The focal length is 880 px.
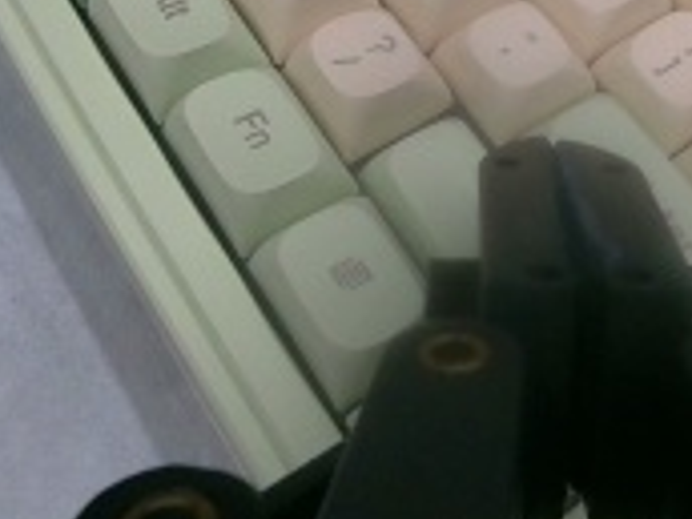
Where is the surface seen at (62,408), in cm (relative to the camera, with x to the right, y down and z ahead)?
(-3.8, 2.0, 12.9)

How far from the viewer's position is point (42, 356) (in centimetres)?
13.2

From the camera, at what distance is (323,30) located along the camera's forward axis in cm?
11.8

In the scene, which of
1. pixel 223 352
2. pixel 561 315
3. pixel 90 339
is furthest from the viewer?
pixel 90 339

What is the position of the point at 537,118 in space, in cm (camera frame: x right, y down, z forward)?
(2.6, -1.9, 11.5)

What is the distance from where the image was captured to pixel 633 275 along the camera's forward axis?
2.95 inches

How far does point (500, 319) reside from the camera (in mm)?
79

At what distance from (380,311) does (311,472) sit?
0.111 ft

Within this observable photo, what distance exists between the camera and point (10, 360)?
0.13m

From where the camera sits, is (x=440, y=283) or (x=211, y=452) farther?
(x=211, y=452)

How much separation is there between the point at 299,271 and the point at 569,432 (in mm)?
39

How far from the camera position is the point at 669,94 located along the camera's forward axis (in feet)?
0.38

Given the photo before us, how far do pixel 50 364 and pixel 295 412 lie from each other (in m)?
0.04

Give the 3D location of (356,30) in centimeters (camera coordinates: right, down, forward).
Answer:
(0.2, -3.1, 11.9)

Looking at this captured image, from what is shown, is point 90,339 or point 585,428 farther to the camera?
point 90,339

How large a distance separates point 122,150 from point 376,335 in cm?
4.4

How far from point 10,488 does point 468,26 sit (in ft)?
0.29

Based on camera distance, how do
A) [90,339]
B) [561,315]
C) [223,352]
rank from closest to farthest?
[561,315] → [223,352] → [90,339]

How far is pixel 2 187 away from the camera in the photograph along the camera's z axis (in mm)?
142

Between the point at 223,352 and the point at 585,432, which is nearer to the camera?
the point at 585,432

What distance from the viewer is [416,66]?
0.12 metres

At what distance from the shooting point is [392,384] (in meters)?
0.07

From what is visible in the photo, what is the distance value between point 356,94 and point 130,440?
0.06m
